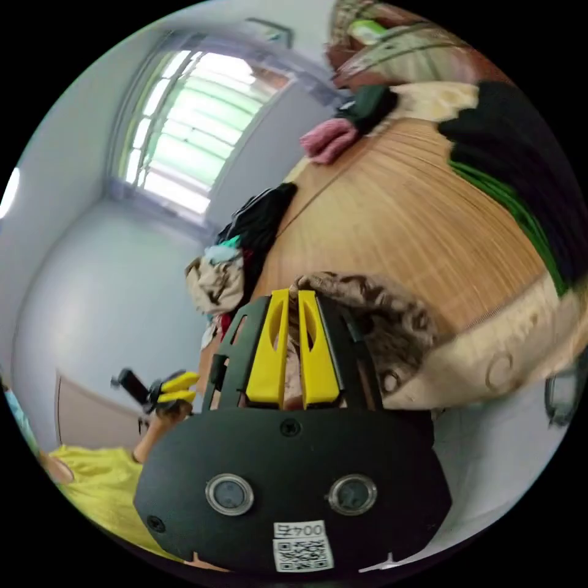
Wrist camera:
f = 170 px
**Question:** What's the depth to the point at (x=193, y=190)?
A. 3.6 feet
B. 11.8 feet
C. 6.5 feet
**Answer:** C. 6.5 feet

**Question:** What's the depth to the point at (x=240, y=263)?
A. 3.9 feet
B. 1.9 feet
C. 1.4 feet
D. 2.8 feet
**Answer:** D. 2.8 feet

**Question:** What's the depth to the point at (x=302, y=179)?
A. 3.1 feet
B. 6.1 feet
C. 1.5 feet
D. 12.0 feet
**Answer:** A. 3.1 feet

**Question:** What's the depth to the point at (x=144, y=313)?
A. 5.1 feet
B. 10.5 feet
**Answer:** A. 5.1 feet

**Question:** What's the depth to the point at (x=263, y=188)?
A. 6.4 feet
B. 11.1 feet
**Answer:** A. 6.4 feet

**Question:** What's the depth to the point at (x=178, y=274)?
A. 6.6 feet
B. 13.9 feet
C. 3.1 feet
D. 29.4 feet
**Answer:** A. 6.6 feet

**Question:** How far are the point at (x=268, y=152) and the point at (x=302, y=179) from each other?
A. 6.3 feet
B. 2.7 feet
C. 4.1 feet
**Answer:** C. 4.1 feet

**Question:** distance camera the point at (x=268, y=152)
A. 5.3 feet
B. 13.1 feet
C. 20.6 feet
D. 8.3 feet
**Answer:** A. 5.3 feet

